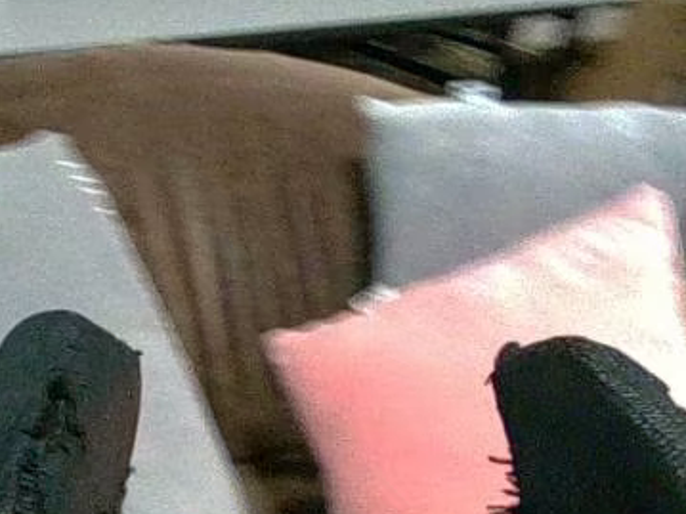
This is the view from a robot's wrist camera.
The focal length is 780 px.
<question>So how far away from us is the spot at pixel 344,266 in this picture?</question>
<answer>72.7 centimetres.</answer>
<question>Which is at less depth: the spot at pixel 625,295 or the spot at pixel 621,428?</question>
<answer>The spot at pixel 621,428.</answer>
<question>Could you figure out which of the spot at pixel 184,308 and the spot at pixel 327,465 is farther away?</question>
<answer>The spot at pixel 184,308.</answer>
